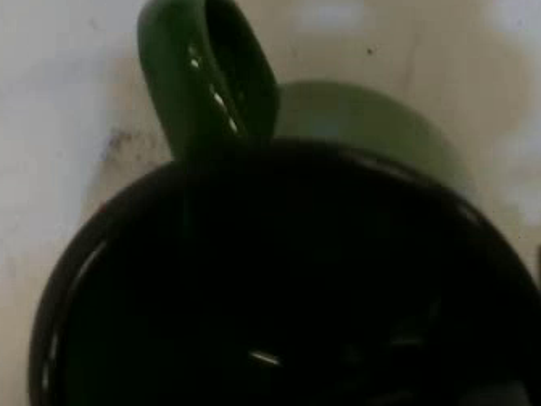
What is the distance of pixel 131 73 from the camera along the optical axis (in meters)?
0.231

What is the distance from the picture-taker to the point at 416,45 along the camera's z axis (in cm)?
22.2

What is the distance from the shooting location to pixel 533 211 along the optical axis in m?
0.232

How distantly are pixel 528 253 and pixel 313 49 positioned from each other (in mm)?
72

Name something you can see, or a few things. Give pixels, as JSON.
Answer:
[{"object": "mug", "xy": [355, 126]}]

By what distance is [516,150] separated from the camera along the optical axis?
8.96 inches

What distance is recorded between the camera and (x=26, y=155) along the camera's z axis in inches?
9.51

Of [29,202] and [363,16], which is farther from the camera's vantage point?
[29,202]

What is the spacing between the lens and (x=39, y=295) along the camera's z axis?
0.836 feet

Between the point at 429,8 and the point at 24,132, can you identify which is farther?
the point at 24,132

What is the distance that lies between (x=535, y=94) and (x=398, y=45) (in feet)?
0.112

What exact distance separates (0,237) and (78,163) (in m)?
0.028

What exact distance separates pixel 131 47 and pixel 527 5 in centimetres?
9.2

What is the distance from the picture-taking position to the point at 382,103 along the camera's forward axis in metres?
0.226

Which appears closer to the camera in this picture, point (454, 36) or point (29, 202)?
point (454, 36)

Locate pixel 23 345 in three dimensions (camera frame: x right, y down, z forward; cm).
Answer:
(-6.3, 3.6, 26.0)

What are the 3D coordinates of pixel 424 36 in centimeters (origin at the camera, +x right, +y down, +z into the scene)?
(3.5, -3.8, 22.1)

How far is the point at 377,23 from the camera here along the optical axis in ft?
0.725
